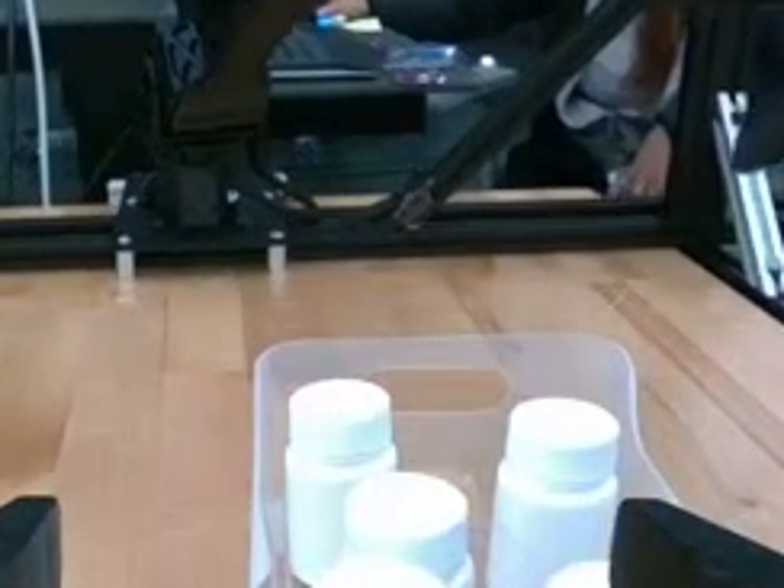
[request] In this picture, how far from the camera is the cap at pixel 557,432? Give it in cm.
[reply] 35.4 centimeters
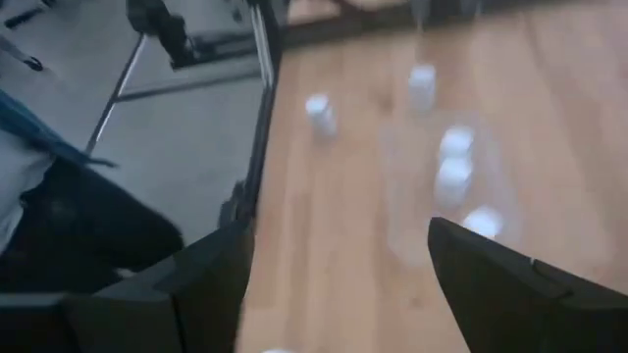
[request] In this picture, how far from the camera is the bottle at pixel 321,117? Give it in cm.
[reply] 52.4 centimeters
